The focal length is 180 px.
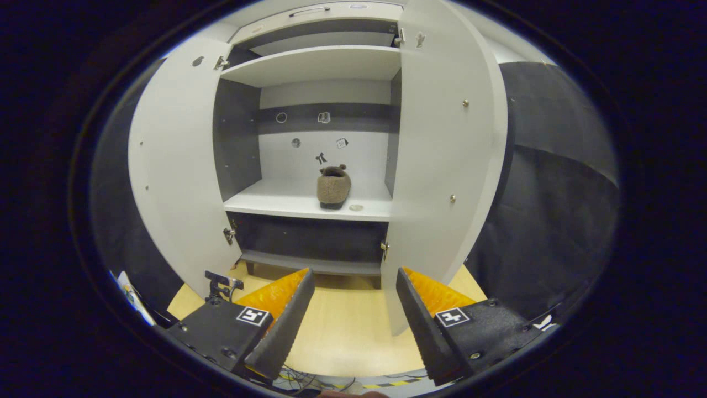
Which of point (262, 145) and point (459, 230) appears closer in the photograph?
point (459, 230)

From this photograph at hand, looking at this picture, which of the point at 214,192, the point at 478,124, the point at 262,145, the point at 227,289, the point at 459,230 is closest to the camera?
the point at 478,124

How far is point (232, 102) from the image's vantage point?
0.356m

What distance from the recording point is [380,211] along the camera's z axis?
413 millimetres

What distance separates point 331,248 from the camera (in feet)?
1.840

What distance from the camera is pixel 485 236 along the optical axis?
1.001m

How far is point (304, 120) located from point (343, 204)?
15.27 inches

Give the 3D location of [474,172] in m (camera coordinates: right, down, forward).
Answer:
(0.093, -0.028, 0.113)

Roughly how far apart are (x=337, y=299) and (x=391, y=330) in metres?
0.204

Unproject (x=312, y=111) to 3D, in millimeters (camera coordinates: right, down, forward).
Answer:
(-150, -370, 539)

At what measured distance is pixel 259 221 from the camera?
24.83 inches

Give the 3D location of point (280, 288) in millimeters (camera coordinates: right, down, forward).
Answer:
(-53, 69, 105)

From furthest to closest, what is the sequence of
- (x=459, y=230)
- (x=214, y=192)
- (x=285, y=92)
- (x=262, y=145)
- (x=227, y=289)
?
(x=262, y=145) → (x=285, y=92) → (x=214, y=192) → (x=227, y=289) → (x=459, y=230)

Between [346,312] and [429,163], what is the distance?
48.9 cm

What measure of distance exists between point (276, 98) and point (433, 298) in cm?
75.6

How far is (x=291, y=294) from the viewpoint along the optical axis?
0.099 meters

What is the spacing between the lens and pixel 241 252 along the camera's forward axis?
19.07 inches

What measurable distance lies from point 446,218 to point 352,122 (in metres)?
0.526

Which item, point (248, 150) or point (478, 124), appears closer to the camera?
point (478, 124)

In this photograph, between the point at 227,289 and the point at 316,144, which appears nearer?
the point at 227,289

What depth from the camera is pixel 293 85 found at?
19.22 inches

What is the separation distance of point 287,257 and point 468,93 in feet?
1.916

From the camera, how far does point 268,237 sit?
0.587 metres
